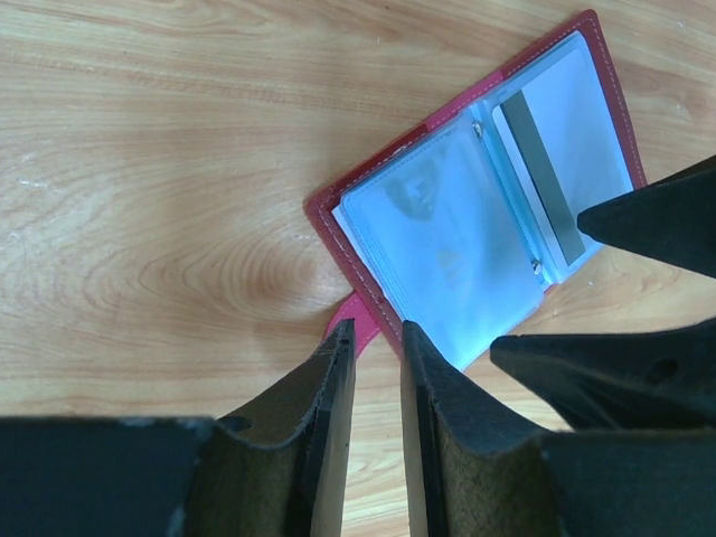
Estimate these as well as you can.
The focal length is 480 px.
- distance from camera to point (480, 284): 20.7 cm.
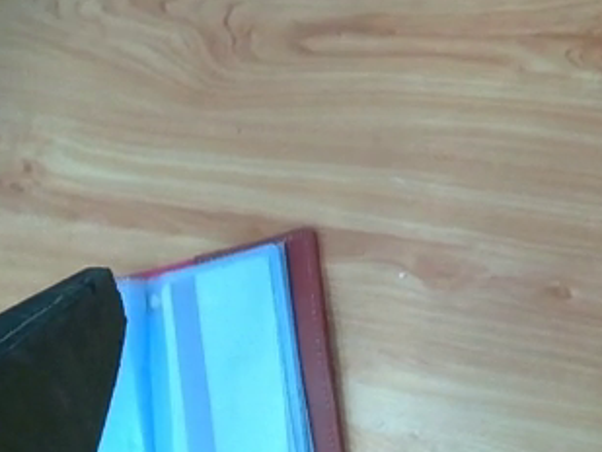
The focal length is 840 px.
- distance from camera to point (168, 349): 36.7 cm.
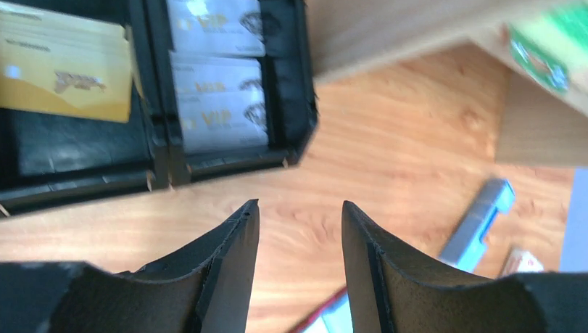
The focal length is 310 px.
- distance from camera to point (562, 260): 64.1 cm.
